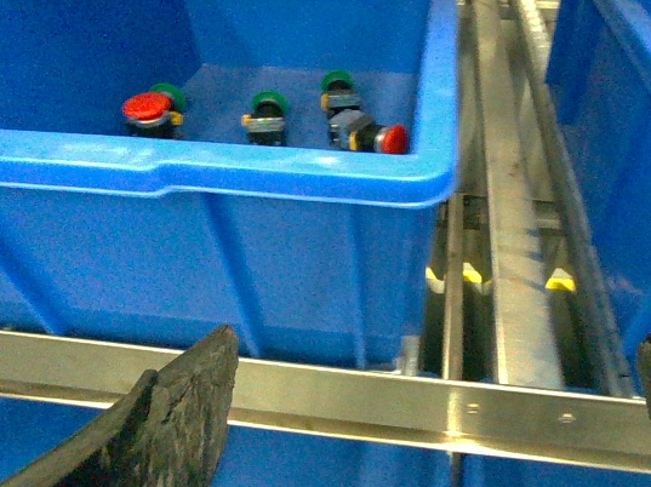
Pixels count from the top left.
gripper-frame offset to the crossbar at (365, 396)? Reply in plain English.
For the jaws to reach the crossbar at (365, 396), they need to travel 0.021 m left, 0.153 m down and 0.121 m forward.

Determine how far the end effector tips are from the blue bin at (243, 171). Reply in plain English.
The blue bin at (243, 171) lies roughly 0.120 m from the fingertips.

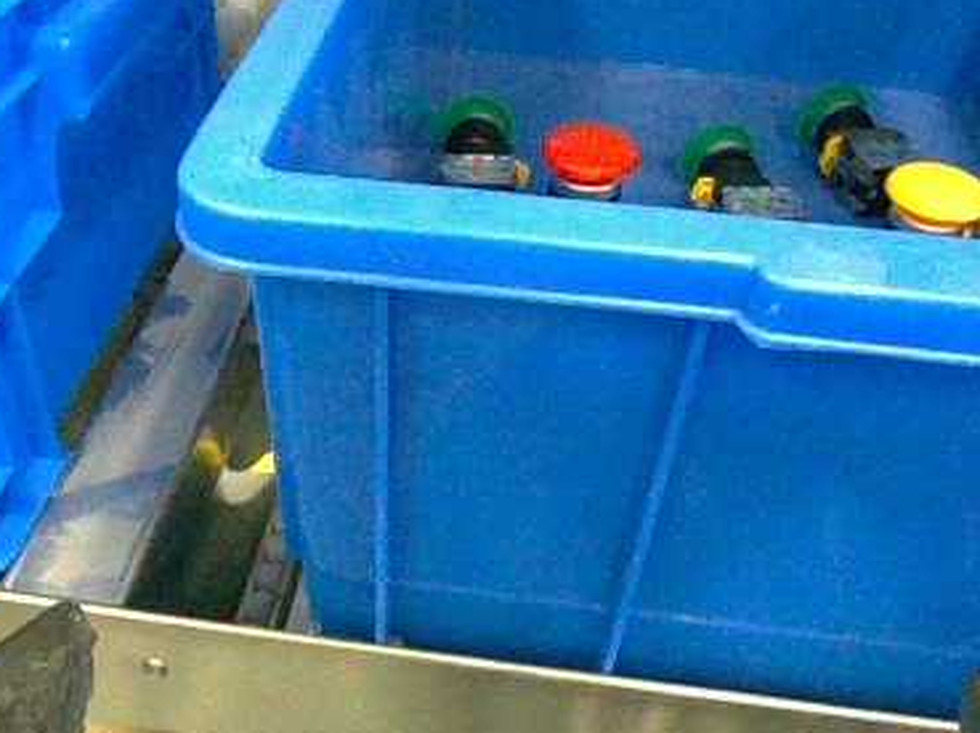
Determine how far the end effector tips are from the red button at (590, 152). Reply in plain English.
The red button at (590, 152) lies roughly 0.378 m from the fingertips.

